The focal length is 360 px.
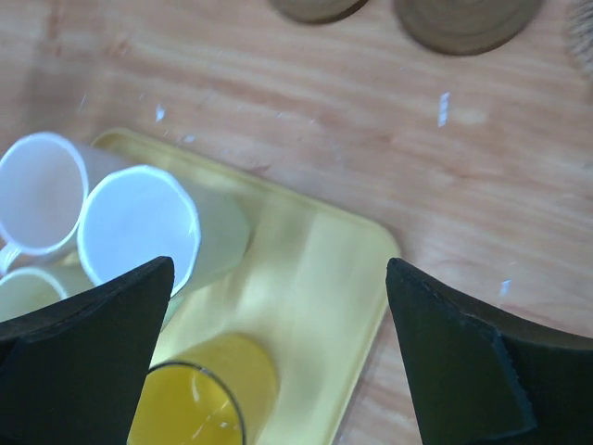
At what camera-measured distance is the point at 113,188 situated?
219 mm

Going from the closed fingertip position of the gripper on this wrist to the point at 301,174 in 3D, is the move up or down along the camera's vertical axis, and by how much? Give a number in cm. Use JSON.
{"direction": "up", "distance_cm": 5.8}

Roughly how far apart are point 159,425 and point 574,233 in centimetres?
33.1

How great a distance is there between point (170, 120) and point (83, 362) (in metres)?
0.290

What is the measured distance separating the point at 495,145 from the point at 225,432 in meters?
0.312

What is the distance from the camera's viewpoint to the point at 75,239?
0.260 m

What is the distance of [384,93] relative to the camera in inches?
11.48

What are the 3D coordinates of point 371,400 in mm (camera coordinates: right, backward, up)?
(61, -284, -143)

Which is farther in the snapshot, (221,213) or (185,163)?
(185,163)

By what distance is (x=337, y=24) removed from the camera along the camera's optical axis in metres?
0.303

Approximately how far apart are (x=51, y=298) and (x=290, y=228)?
7.95 inches

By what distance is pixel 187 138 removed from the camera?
33.4cm

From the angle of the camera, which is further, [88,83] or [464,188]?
[88,83]

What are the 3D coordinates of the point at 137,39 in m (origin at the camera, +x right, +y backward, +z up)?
(-0.154, -0.352, 0.178)

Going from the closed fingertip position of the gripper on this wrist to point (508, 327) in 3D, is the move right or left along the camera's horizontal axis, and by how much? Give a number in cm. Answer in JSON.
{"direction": "right", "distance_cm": 5.3}

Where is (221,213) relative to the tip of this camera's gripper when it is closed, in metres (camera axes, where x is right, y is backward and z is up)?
(-0.043, -0.098, 0.024)

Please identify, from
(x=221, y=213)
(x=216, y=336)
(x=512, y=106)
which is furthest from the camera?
(x=216, y=336)

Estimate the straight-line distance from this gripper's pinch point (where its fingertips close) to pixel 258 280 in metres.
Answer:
0.165

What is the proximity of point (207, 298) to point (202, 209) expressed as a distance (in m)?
0.134

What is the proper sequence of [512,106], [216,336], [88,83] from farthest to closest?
[88,83], [216,336], [512,106]

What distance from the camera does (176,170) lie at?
1.090 feet

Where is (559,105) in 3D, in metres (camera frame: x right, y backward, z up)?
(0.194, -0.260, 0.084)

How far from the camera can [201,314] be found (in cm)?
32.1

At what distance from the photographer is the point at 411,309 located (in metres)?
0.120

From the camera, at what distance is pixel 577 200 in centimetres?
25.5

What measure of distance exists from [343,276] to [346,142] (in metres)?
0.110

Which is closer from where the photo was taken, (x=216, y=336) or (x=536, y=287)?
(x=536, y=287)
